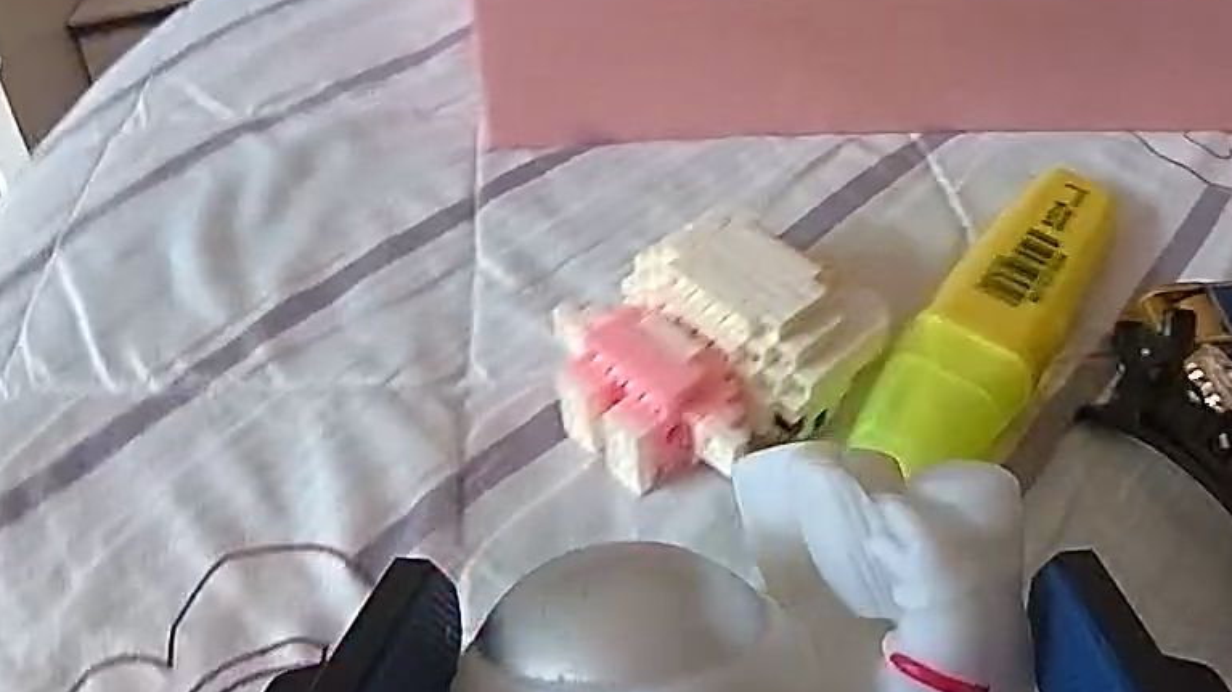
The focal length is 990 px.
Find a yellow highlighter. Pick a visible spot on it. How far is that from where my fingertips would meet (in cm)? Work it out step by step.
Where the fingertips would meet: pixel (731, 572), depth: about 13.1 cm
Yellow highlighter: pixel (999, 318), depth: about 17.5 cm
Ahead = object depth - fingertip depth = 17.5 - 13.1 = 4.4 cm
Right of the fingertips: about 4.9 cm
Down from the fingertips: about -3.4 cm
Straight-line distance = sqrt(ahead^2 + right^2 + down^2) = sqrt(4.4^2 + 4.9^2 + (-3.4)^2) = 7.4 cm
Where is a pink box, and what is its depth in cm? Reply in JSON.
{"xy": [951, 53], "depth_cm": 23.2}
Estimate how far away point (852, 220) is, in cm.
21.7
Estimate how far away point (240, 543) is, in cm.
14.7
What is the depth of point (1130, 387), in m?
0.168
